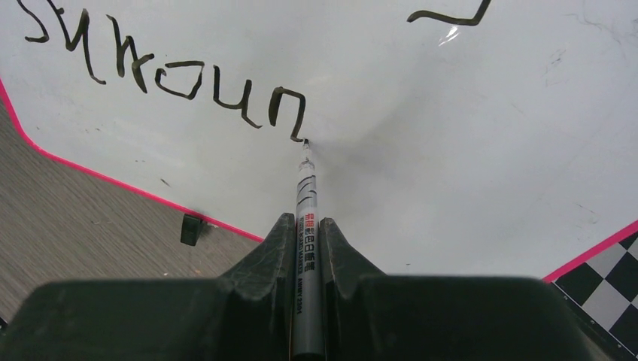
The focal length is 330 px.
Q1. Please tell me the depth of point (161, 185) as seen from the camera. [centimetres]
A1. About 26.3 cm.

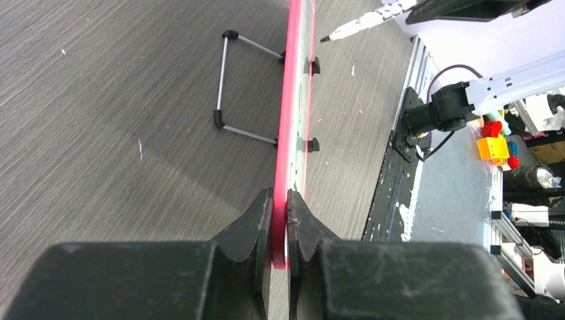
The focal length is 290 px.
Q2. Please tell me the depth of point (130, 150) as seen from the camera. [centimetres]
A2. About 31.5 cm.

